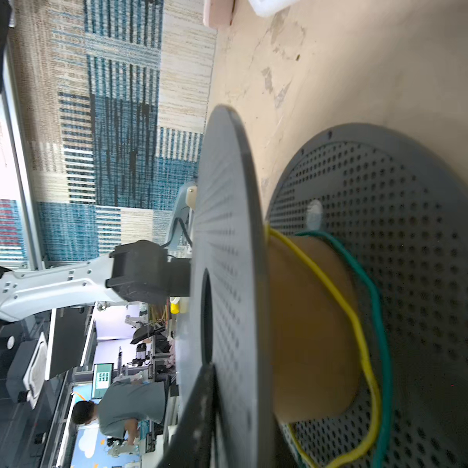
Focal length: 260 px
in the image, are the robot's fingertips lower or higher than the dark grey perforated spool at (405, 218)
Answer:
lower
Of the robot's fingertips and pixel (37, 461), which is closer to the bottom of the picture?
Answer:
pixel (37, 461)
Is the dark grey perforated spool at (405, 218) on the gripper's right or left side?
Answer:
right
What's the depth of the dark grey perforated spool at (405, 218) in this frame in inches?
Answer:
~4.0 inches
